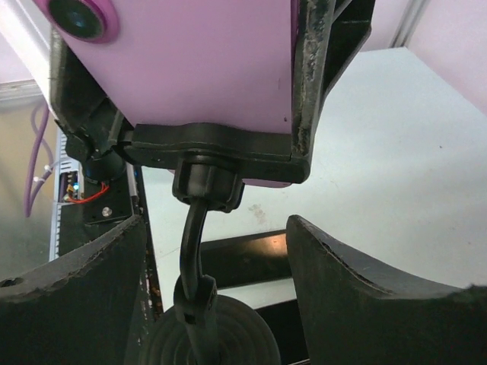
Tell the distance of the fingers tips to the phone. 0.08 m.
